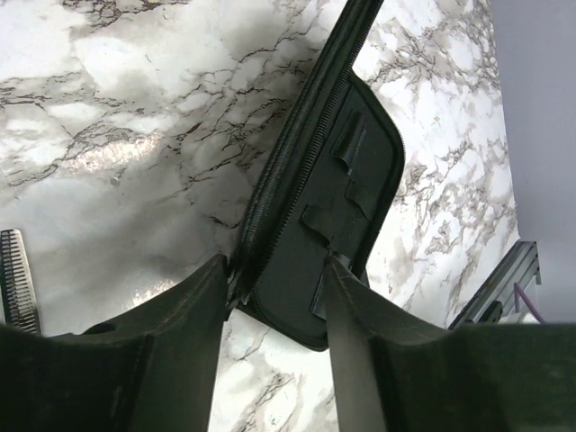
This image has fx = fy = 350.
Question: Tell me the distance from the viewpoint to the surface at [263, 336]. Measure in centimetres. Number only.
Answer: 25.2

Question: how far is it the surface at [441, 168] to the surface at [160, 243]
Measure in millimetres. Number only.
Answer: 361

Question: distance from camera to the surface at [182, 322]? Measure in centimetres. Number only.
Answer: 8.7

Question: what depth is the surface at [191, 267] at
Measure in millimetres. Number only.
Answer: 215

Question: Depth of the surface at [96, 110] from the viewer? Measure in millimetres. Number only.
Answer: 180

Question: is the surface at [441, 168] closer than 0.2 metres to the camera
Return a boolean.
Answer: false

